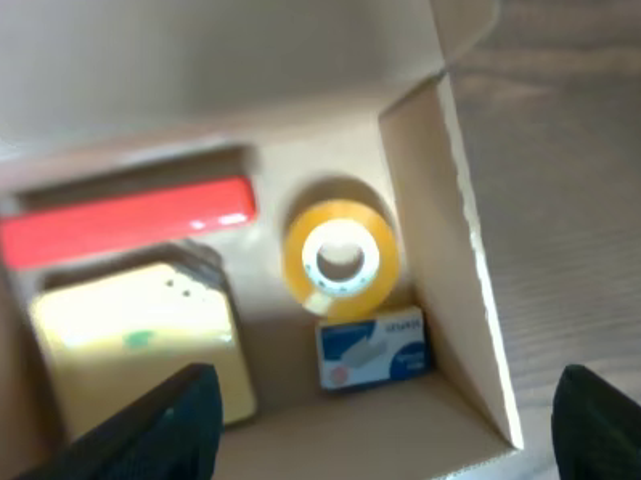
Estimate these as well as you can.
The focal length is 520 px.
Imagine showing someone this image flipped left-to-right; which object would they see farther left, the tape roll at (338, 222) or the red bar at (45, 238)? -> The tape roll
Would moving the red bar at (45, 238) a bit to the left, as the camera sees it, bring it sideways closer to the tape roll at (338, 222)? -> No
